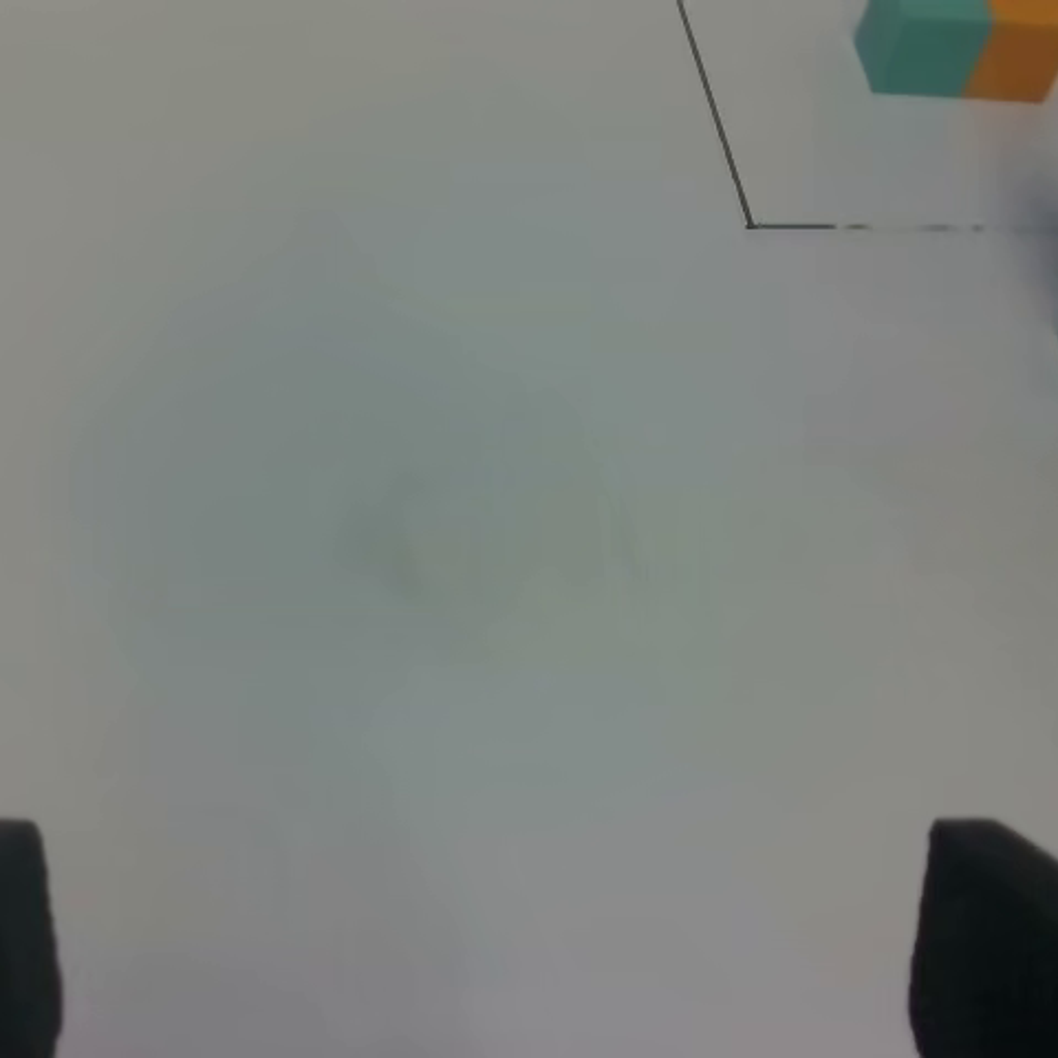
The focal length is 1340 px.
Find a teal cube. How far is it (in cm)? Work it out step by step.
Location: (918, 45)
Opposite edges: (858, 48), (984, 48)
Apparent span = 984 - 858 = 126 px
Actual span ≈ 4.9 cm
Depth = focal length · actual span / apparent span = 1340 · 4.9 / 126 = 52.1 cm
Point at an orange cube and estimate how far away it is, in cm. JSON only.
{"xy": [1034, 38], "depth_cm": 52.6}
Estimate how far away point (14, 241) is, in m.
0.47
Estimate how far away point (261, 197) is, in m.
0.49
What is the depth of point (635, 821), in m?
0.36
